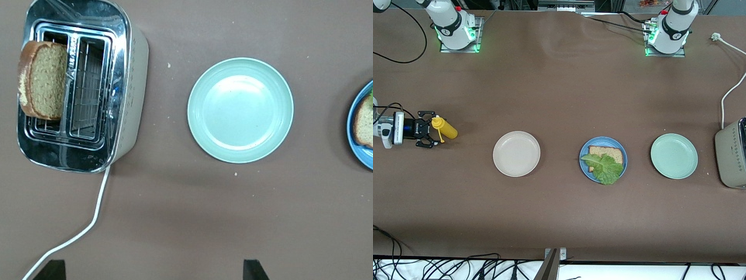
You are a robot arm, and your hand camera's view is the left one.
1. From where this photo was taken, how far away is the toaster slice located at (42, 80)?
40 centimeters
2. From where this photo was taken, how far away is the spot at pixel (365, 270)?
63 centimeters
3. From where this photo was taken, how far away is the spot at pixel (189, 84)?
59 centimeters
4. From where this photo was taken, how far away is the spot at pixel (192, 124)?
58 centimeters
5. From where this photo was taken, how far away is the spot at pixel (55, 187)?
63 centimeters
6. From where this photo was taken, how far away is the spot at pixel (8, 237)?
64 centimeters
